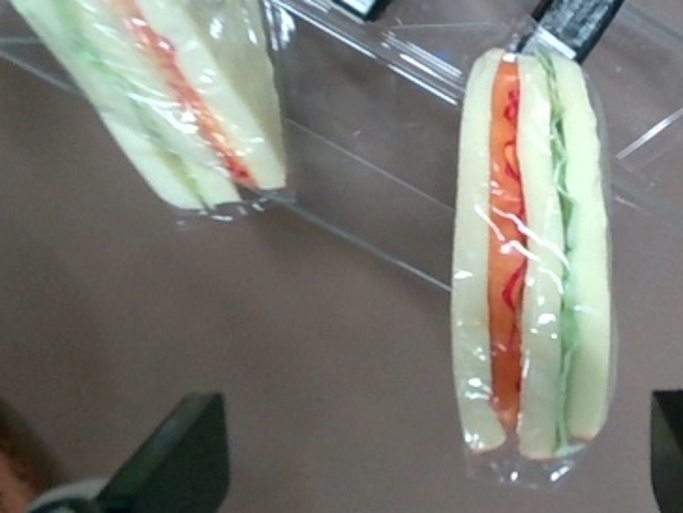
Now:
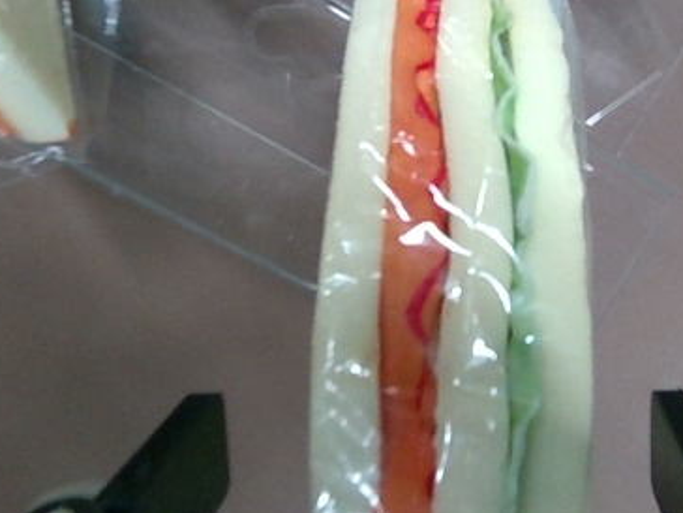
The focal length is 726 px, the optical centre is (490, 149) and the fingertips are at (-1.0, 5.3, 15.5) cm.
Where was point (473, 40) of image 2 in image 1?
[540, 126]
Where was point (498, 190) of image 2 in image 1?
[555, 222]
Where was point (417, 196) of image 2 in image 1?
[507, 225]
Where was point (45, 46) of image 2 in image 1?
[275, 131]
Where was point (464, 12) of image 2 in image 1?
[533, 107]
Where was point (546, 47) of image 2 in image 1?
[586, 130]
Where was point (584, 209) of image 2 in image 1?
[607, 234]
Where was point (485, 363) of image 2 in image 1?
[548, 322]
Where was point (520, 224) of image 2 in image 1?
[568, 242]
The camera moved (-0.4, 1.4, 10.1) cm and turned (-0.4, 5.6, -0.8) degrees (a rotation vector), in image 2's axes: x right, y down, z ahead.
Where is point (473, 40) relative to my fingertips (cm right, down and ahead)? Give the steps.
Same point in image 1: (540, 126)
Lens distortion: small
Corrected for the turn = (540, 126) rotated by (0.4, -5.6, 0.8) degrees = (469, 121)
Disparity in y = 121 - 40 = 81 px
Pixels from centre = 121 - 149 = -28 px
Depth = (focal length * move down - pixels from centre * move ahead) / disparity = (726 * 1.4 - (-28) * 10.1) / 81 = (1016.4 - (-282.8)) / 81 = 1299.2 / 81 = 16.0 cm
Right of the camera = (x - centre x) * depth / focal length = (473 - 490) * 16.0 / 726 = -0.4 cm
Down from the camera = (y - centre y) * depth / focal length = (40 - 149) * 16.0 / 726 = -2.4 cm
From the fingertips = (right, down, depth) - fingertips = (-0.4, -2.4, 16.0) - (-1.0, 5.3, 15.5) = (0.6, -7.7, 0.5) cm
Between the fingers? no
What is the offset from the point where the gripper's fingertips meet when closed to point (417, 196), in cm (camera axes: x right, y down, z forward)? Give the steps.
Same point in image 1: (507, 225)
Lens distortion: small, but there's too little parallax to triangulate reliably
Depth ~ 13.9 cm
Right of the camera = (x - centre x) * depth / focal length = (417 - 490) * 13.9 / 726 = -1.4 cm
Down from the camera = (y - centre y) * depth / focal length = (196 - 149) * 13.9 / 726 = 0.9 cm
From the fingertips = (right, down, depth) - fingertips = (-1.4, 0.9, 13.9) - (-1.0, 5.3, 15.5) = (-0.4, -4.4, -1.6) cm
Between the fingers? no
